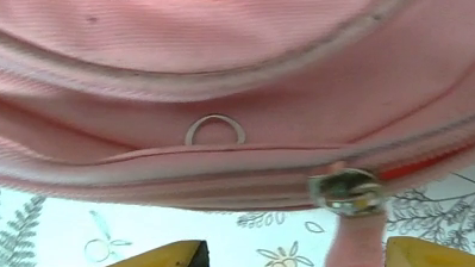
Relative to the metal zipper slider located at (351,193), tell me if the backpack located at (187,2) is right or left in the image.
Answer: left
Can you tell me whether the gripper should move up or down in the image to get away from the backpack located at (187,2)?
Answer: down
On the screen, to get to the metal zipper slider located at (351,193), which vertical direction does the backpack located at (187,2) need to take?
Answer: down
